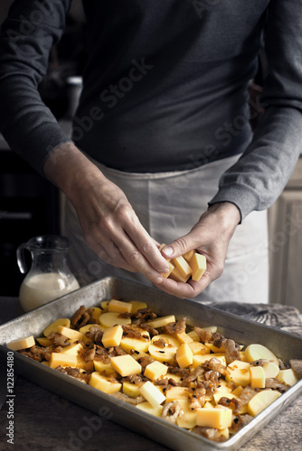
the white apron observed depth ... 1440 millimeters
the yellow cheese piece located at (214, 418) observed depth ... 910 millimeters
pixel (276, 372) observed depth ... 1026 millimeters
